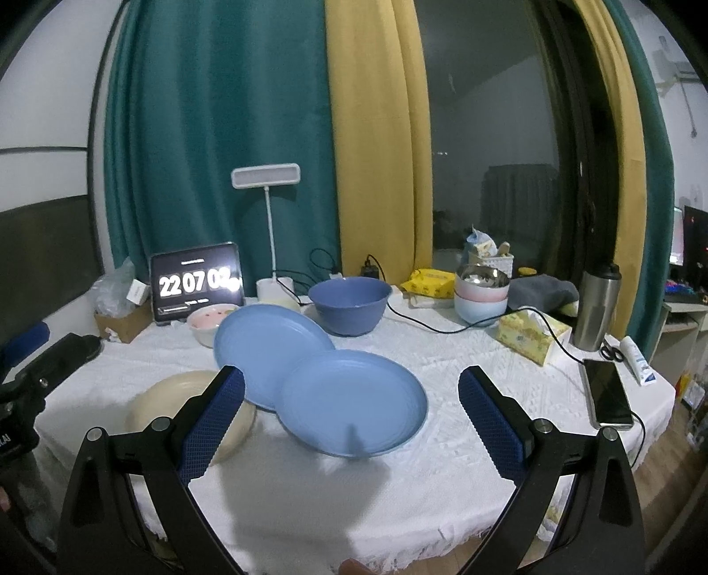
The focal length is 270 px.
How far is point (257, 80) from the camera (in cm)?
51.0
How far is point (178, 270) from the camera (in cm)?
59.0
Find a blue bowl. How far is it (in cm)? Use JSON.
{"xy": [345, 298], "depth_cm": 60.5}
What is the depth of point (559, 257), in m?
1.023
